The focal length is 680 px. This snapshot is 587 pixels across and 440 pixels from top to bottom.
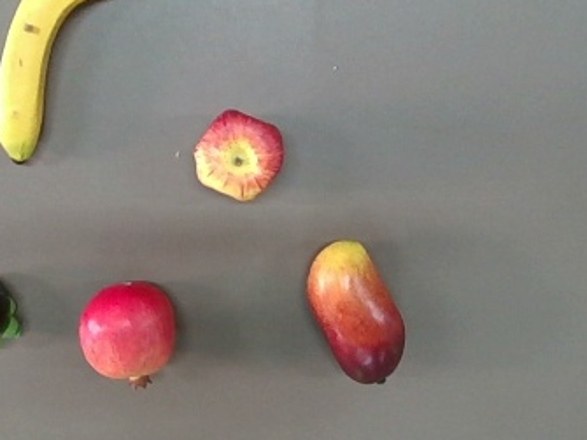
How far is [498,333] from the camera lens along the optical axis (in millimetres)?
599

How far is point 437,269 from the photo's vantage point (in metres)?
0.58

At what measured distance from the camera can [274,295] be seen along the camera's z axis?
1.902ft

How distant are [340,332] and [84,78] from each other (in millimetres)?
286

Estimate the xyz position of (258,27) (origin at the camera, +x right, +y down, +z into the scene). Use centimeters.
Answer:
(-2.8, -15.1, 53.1)

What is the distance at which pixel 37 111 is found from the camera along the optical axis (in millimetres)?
513

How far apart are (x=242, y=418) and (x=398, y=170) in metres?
0.26

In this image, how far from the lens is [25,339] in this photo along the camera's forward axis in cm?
57.6

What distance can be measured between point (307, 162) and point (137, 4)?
0.18 metres

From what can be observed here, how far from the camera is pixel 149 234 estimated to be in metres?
0.56

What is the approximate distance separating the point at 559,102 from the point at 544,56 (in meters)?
0.04

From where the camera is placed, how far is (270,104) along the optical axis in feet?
1.79

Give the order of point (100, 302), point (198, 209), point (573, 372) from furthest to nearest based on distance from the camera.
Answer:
1. point (573, 372)
2. point (198, 209)
3. point (100, 302)

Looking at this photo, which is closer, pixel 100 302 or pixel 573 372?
pixel 100 302

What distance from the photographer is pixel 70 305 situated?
57.1 centimetres

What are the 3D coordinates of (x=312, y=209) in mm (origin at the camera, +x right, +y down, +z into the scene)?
(15, -9, 565)

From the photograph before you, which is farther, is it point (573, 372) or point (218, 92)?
point (573, 372)
